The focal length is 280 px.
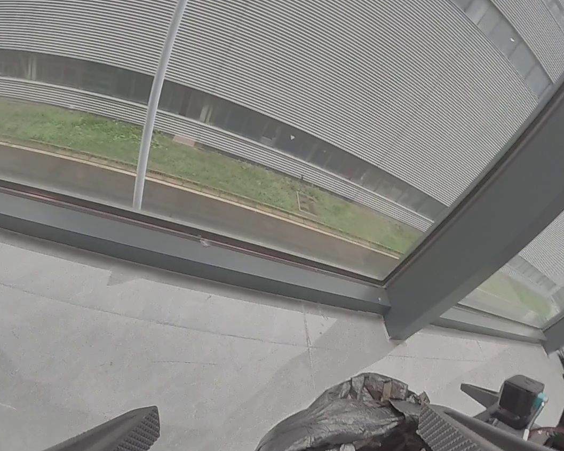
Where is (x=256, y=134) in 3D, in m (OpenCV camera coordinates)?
(-0.043, -0.156, 0.471)

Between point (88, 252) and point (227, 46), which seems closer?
point (227, 46)

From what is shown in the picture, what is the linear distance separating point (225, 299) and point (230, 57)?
0.438 metres

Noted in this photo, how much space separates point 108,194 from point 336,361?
1.945ft

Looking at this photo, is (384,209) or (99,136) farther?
(384,209)

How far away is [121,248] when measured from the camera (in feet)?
1.623

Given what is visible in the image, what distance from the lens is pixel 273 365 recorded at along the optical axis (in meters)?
0.480

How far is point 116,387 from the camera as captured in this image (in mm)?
336

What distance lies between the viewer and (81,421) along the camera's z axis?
0.275 m

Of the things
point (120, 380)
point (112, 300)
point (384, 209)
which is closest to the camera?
point (120, 380)

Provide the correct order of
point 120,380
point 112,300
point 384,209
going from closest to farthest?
point 120,380, point 112,300, point 384,209

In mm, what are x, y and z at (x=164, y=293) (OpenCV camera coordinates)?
(-228, 127, 497)

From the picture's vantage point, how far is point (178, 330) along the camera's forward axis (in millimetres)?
455

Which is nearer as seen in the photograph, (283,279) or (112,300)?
(112,300)

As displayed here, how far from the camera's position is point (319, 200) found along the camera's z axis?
1.867 feet

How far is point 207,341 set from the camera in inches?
18.19

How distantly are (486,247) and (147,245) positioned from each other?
69.8 centimetres

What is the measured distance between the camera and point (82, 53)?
344 millimetres

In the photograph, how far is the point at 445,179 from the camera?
554 millimetres

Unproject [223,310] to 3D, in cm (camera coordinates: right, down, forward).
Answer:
(-11.8, 16.8, 52.8)

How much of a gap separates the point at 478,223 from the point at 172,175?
643 mm

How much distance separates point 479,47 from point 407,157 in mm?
247

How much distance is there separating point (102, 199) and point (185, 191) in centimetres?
17.9
